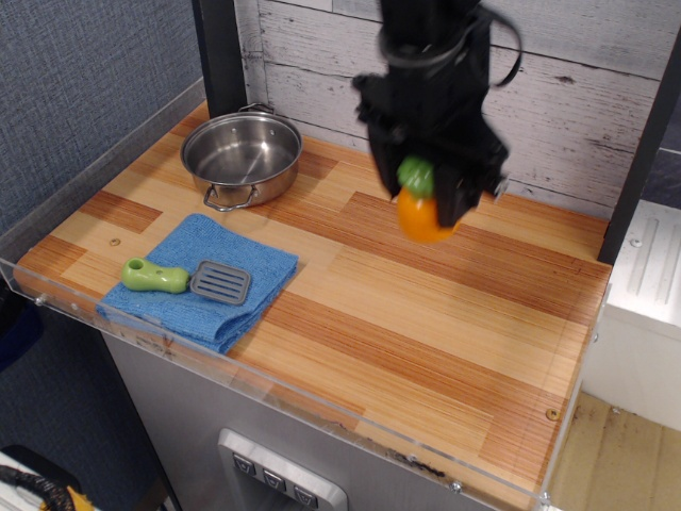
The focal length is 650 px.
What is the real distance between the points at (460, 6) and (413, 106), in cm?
5.9
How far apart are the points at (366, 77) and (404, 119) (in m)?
0.044
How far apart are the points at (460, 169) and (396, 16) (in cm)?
8.3
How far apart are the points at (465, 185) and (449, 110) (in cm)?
4.0
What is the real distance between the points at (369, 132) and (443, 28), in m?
0.088
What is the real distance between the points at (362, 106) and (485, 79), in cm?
7.5
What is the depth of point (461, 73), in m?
0.313
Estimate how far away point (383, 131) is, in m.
0.357
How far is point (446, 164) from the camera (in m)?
0.335
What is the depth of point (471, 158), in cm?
32.5
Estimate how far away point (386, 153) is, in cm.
36.6
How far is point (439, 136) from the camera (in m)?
0.322
